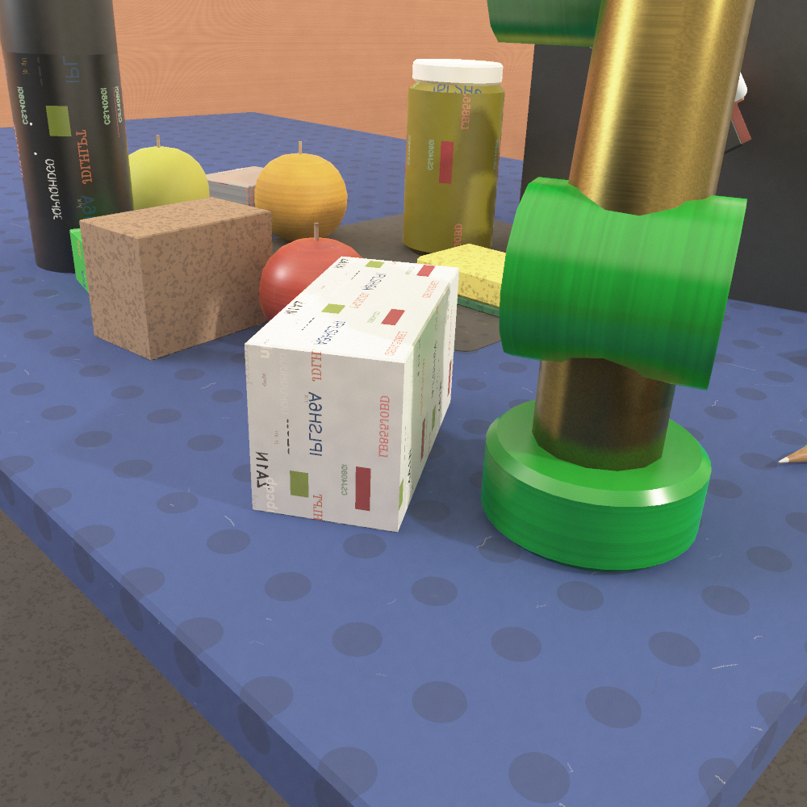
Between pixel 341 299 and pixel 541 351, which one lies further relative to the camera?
pixel 341 299

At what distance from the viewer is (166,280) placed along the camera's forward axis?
0.461m

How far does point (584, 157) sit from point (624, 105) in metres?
0.021

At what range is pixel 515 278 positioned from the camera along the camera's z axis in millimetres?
281

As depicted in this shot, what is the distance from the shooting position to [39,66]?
0.552 m

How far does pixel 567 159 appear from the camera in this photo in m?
0.636

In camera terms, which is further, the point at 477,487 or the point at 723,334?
the point at 723,334

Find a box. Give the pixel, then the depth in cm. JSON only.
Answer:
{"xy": [351, 391], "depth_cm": 30.2}

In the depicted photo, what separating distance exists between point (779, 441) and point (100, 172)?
0.479 m

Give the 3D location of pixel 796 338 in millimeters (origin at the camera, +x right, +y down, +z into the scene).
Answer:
(258, -43, 543)

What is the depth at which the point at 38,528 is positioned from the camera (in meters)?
0.345

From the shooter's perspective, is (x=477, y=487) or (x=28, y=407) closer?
(x=477, y=487)

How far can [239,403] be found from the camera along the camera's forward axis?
1.393 ft

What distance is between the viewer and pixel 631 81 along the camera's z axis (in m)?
0.271

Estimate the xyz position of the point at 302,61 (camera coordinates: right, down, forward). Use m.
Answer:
(-0.425, -1.436, 3.473)

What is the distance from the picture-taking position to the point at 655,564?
305mm

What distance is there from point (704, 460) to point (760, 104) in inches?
13.85

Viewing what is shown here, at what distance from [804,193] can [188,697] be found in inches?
20.08
